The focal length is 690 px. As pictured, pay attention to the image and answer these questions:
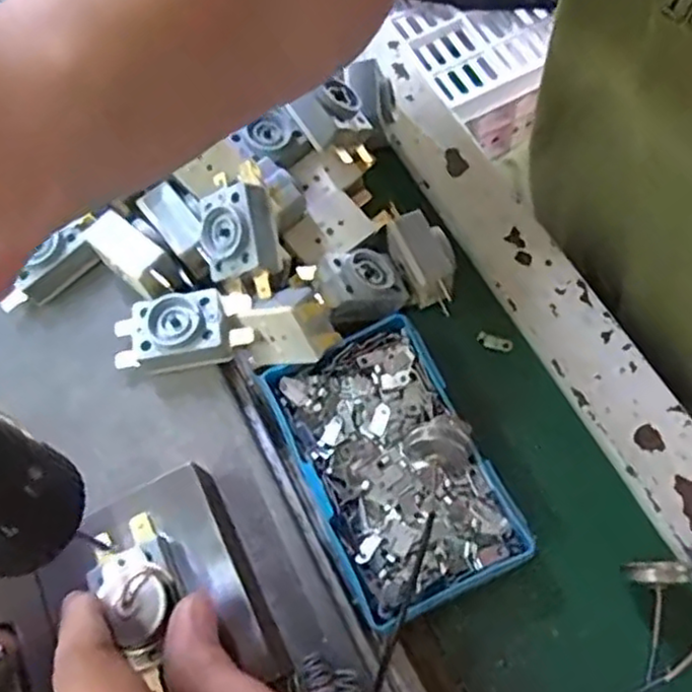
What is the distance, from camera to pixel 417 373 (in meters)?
0.300

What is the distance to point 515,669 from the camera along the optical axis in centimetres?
27.0

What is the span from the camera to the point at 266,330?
28.9 cm

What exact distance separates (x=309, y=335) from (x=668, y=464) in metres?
0.161

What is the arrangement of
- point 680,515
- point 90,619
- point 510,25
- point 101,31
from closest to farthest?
point 101,31 → point 90,619 → point 680,515 → point 510,25

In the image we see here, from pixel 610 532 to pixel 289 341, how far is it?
155mm

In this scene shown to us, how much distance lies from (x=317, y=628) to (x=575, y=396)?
149 mm

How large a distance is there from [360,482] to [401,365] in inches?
2.09

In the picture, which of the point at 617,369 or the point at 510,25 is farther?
the point at 510,25

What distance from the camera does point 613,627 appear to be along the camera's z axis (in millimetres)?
269

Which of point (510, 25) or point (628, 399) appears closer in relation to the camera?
point (628, 399)

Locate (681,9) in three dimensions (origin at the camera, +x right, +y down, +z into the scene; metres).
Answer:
(0.116, -0.117, 0.238)

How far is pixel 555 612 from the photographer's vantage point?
0.277 metres

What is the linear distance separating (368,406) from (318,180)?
4.60 inches

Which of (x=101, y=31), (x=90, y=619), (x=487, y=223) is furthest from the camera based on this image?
(x=487, y=223)

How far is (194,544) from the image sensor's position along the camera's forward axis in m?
0.248

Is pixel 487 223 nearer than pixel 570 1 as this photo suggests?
No

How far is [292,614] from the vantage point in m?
0.254

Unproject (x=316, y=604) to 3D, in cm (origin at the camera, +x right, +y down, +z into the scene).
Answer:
(-1.1, 9.8, 26.0)

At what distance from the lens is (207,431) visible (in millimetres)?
286

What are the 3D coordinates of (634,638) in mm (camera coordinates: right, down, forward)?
(111, 113, 265)

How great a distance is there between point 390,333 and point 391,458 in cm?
5.5

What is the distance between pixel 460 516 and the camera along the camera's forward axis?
0.282 metres
